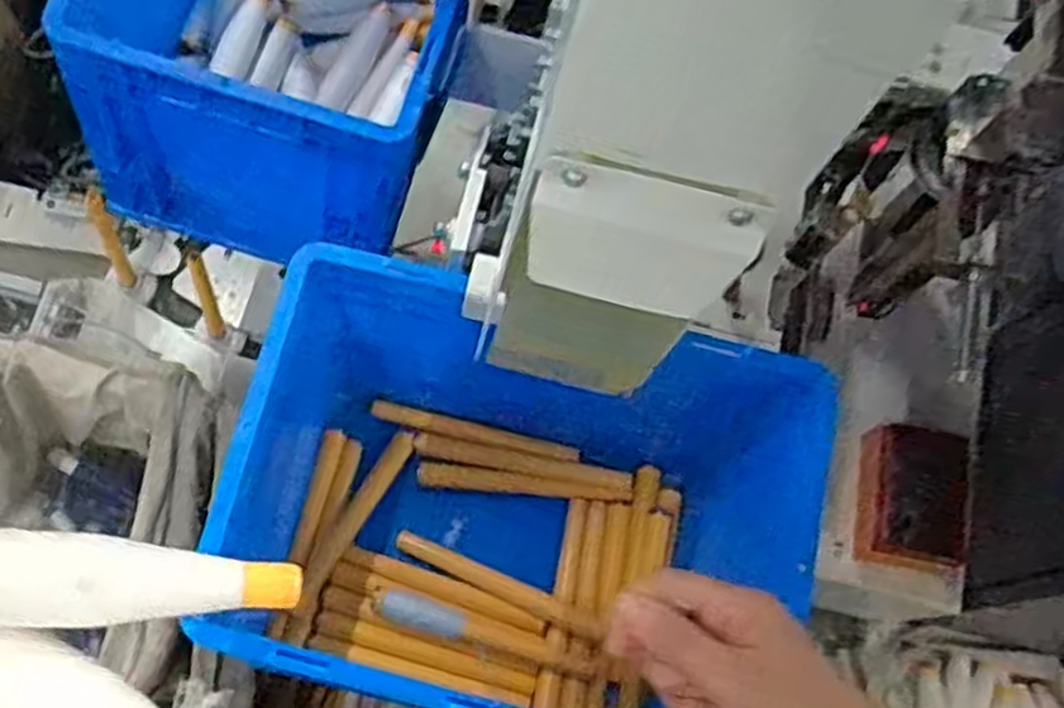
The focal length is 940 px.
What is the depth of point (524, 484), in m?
0.892
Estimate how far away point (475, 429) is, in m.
0.894
